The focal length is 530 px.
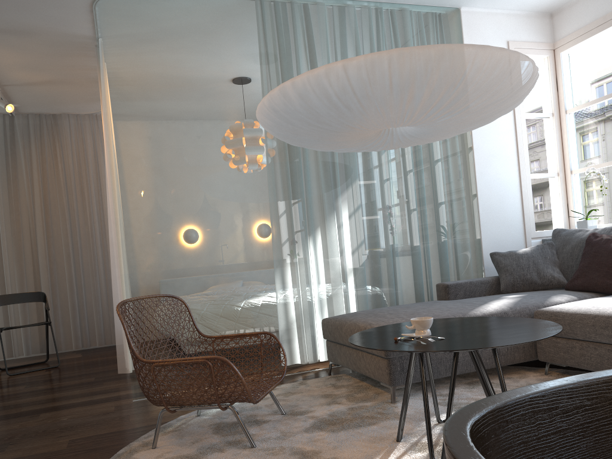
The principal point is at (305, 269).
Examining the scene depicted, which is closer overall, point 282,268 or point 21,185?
point 282,268

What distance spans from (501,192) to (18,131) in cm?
518

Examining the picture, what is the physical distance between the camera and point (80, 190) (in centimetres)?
619

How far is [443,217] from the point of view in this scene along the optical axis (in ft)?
14.1

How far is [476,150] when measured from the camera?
4.42 meters

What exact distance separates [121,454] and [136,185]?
1.81m

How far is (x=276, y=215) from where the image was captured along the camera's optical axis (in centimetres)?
385

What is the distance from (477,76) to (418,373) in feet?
5.06

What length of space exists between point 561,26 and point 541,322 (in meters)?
3.58

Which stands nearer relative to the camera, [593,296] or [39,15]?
[593,296]

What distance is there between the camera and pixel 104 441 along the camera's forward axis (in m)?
2.70

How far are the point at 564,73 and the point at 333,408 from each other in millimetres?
22644

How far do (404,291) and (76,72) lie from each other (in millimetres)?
3643

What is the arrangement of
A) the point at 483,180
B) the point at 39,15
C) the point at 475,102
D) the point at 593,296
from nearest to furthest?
the point at 475,102
the point at 593,296
the point at 39,15
the point at 483,180

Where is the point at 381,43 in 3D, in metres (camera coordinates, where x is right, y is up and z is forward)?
(0.59, 1.77, 4.15)

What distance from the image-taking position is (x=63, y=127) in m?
6.10

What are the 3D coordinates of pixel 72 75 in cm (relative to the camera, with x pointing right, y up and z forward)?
(-223, 184, 503)

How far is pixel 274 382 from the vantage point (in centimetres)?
278

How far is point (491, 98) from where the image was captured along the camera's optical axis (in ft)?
8.09

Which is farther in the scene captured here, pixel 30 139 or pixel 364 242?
pixel 30 139

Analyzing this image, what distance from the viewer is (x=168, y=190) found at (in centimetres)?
361

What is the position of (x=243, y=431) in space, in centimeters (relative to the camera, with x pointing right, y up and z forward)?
(-28, -73, 238)

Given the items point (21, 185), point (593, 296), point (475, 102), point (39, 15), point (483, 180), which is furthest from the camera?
point (21, 185)
